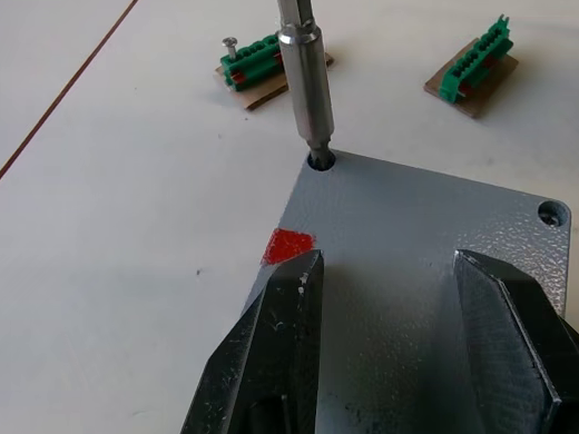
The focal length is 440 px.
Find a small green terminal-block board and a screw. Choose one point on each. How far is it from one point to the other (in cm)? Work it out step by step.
Small green terminal-block board: at (463, 77), depth ≈ 18.9 cm
Screw: at (228, 41), depth ≈ 18.5 cm
Difference in the image plane ≈ 10.2 cm
Depth difference = 18.9 − 18.5 = 0.4 cm
Total distance = √(difference in the image plane² + depth difference²) = √(10.2² + 0.4²) = 10.2 cm
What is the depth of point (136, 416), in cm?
13.3
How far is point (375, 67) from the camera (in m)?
0.213
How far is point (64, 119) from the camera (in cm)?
19.6
